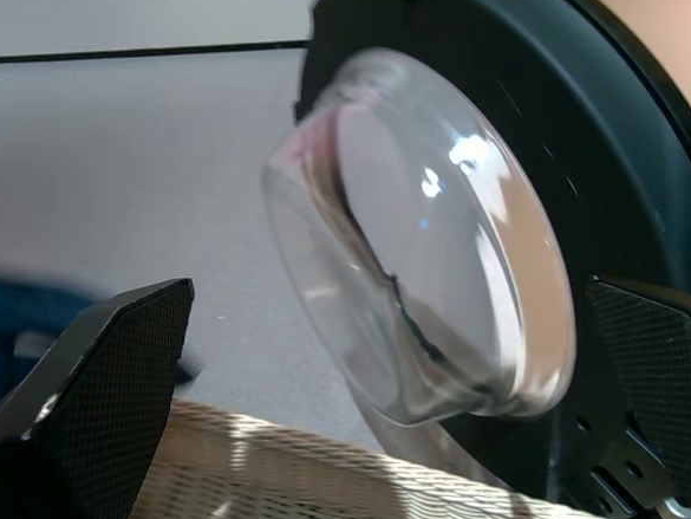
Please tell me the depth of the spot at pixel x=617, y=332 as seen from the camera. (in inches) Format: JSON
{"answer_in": 3.8}
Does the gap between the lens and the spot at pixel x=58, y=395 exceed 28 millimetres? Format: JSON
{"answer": true}
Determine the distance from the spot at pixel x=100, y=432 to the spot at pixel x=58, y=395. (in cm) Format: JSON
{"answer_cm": 1.1}
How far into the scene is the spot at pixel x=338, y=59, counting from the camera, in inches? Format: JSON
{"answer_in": 12.5}
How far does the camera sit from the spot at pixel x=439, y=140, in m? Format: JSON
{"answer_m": 0.226}
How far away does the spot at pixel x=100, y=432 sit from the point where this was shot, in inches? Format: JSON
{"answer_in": 2.7}
